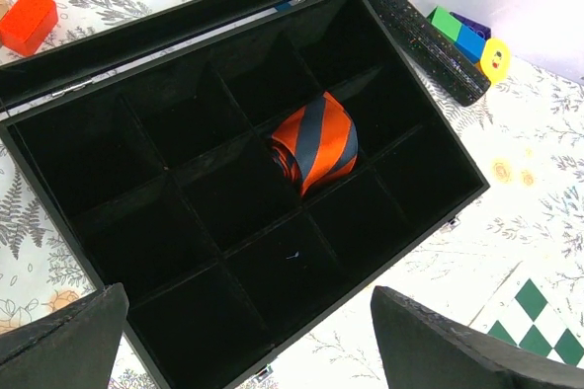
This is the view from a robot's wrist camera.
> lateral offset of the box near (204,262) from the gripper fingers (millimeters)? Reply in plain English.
The left/right gap between the gripper fingers and the box measures 37 mm left.
